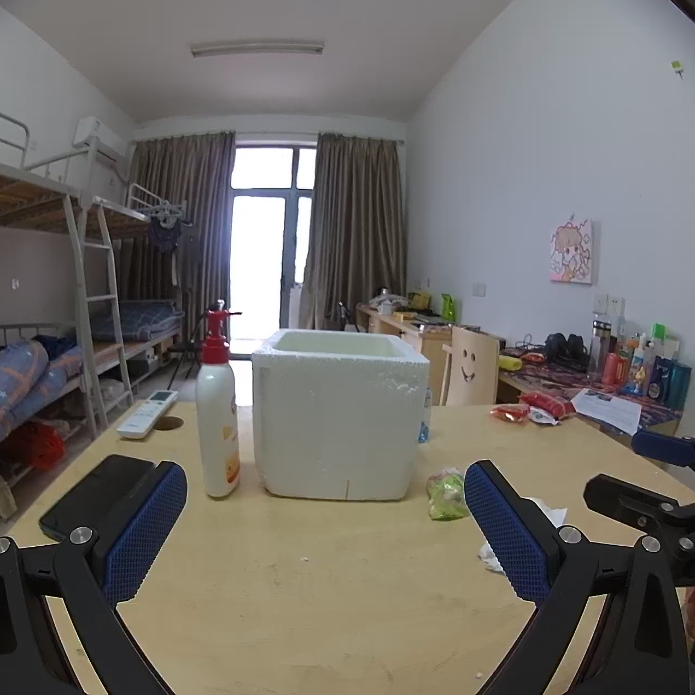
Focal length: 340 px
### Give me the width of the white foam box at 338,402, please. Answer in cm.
16.8 cm

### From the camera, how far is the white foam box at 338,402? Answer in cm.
32.2 cm

